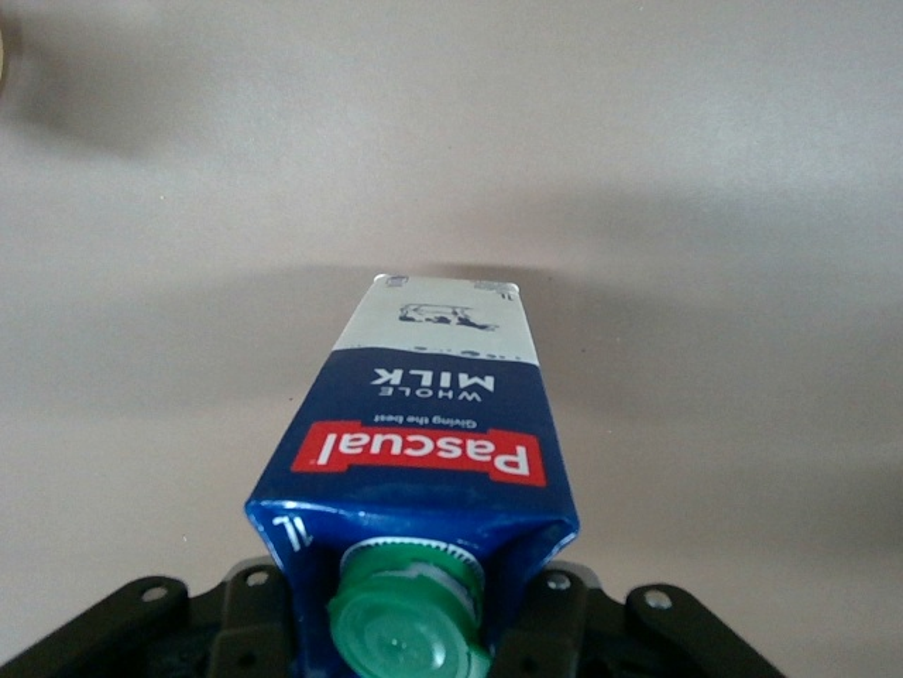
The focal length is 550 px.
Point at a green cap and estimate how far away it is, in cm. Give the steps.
Pixel: (402, 630)
Edge pixels: (329, 610), (476, 610)
Size in pixels = 476 - 329 = 147 px
Actual size ≈ 3.0 cm
Distance = focal length × actual size / size in pixels = 550 × 3.0 / 147 = 11.2 cm
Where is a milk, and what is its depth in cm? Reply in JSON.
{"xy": [423, 439], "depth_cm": 12.8}
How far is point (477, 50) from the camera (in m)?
0.339
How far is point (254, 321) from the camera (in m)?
0.386
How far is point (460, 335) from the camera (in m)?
0.188
